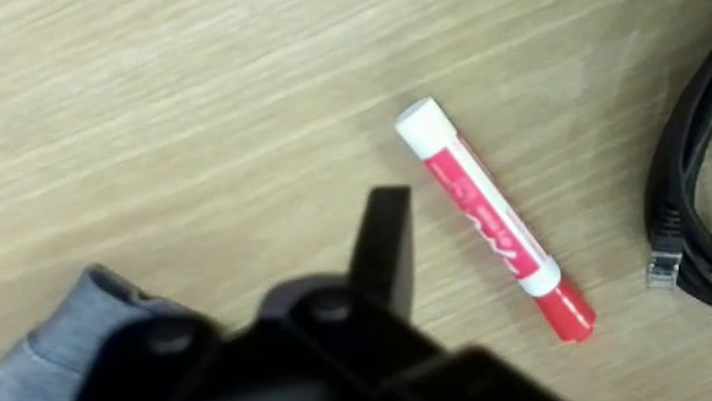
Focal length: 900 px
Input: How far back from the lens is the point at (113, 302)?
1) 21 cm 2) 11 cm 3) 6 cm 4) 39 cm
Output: 4
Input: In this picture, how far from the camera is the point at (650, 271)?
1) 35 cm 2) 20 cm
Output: 1
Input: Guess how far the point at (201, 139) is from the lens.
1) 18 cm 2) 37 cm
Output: 2
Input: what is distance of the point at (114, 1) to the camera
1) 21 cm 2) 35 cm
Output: 2
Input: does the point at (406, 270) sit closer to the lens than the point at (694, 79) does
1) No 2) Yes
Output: 2
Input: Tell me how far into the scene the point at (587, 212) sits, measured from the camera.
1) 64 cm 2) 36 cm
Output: 2
